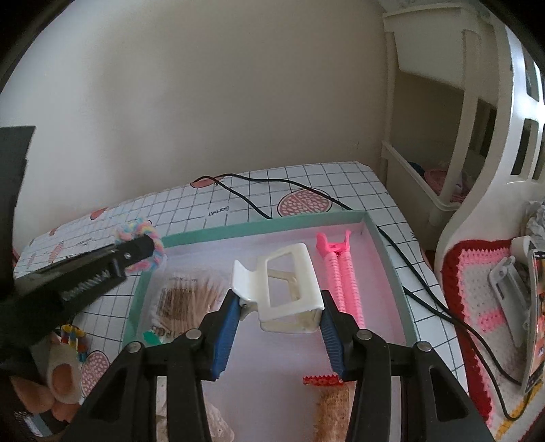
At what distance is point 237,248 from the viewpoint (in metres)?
0.213

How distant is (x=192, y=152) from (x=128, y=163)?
0.548 feet

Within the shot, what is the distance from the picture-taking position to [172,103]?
29.0 cm

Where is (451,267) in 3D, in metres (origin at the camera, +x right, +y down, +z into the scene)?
(0.179, 0.027, 0.157)

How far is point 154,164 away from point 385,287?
0.470 metres

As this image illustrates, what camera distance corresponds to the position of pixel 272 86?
0.289m

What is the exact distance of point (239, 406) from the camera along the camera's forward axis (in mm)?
117

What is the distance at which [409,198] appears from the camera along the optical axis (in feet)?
0.975

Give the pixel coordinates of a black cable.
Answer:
[274,180]

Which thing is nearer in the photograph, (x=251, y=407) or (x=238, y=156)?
(x=251, y=407)

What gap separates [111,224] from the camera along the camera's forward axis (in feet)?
1.002

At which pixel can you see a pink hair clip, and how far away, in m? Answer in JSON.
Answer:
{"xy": [339, 272], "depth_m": 0.159}

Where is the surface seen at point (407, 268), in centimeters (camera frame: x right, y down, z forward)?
(13.0, 2.7, 17.8)

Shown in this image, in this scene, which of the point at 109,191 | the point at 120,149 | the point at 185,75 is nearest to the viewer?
the point at 185,75

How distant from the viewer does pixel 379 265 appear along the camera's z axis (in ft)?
0.552

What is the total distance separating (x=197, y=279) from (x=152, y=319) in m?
0.056

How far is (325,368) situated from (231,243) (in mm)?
148

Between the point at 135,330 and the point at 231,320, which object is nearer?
the point at 231,320

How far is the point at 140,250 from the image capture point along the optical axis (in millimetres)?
139
